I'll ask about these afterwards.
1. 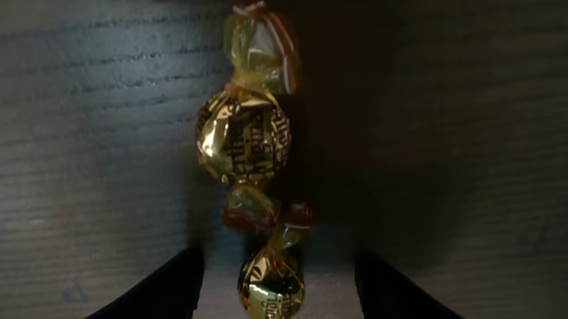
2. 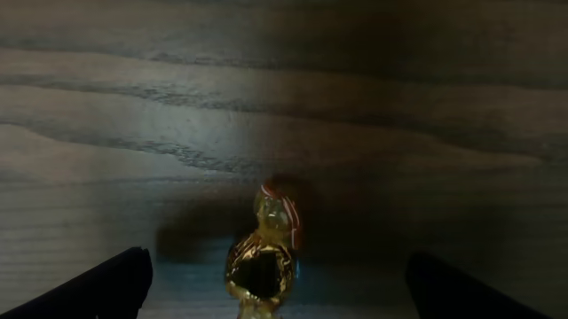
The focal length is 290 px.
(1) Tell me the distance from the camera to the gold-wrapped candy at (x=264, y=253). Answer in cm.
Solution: around 9.0 cm
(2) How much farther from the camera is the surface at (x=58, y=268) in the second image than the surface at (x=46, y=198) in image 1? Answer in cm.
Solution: 2.2 cm
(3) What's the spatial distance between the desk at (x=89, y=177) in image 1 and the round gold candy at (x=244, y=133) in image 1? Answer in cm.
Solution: around 5.2 cm
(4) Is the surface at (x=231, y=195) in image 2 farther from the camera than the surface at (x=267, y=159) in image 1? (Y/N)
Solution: Y
